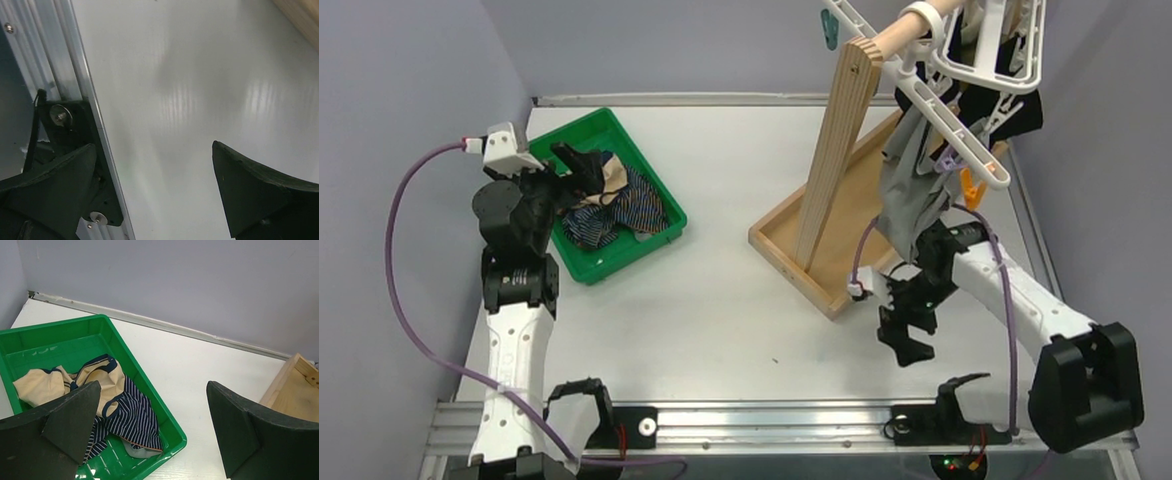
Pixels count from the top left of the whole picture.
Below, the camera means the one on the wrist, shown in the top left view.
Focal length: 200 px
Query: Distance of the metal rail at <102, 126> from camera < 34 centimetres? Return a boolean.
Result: True
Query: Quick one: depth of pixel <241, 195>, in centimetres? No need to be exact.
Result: 9
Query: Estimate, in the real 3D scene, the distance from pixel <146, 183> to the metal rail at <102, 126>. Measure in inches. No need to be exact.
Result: 4
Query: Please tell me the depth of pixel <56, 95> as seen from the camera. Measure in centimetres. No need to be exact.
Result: 23
